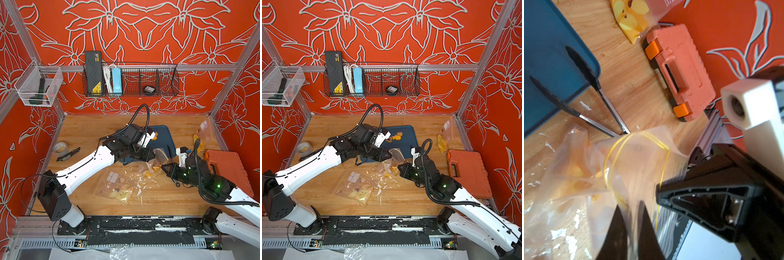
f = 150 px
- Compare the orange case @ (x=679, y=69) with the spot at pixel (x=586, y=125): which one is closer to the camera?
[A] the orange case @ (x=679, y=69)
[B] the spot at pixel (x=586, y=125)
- B
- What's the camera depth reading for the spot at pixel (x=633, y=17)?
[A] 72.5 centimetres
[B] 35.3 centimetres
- B
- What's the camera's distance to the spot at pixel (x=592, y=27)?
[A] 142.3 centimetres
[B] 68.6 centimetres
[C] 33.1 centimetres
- C
